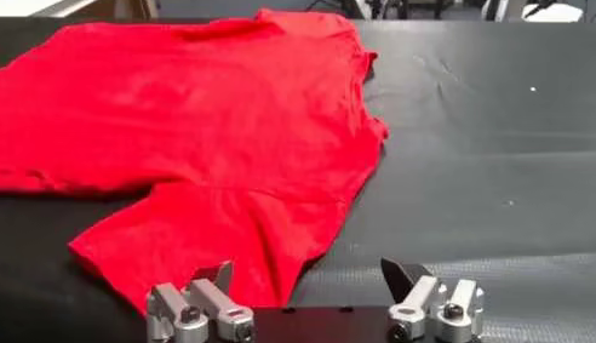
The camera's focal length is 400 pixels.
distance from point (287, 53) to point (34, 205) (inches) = 13.9
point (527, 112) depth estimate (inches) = 16.9
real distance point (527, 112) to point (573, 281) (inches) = 8.9
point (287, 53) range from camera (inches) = 21.4
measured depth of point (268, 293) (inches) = 10.3
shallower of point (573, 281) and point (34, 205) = point (573, 281)
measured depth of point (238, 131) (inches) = 15.5
